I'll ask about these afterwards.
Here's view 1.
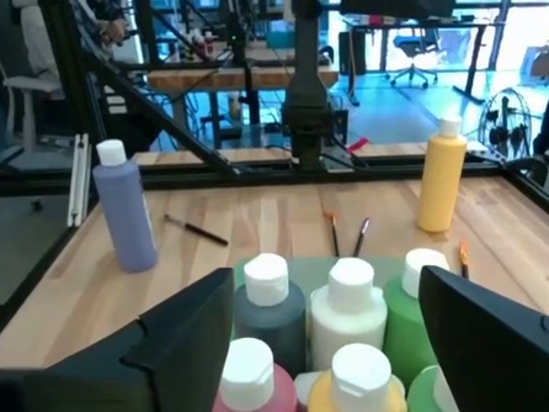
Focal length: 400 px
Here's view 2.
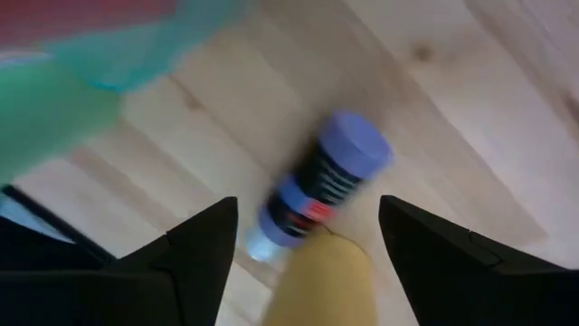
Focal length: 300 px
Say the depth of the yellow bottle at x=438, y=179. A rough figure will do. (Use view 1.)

It's 54 centimetres away.

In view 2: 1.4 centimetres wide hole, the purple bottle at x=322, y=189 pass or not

no

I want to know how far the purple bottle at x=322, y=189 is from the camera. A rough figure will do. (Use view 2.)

It's roughly 14 centimetres from the lens.

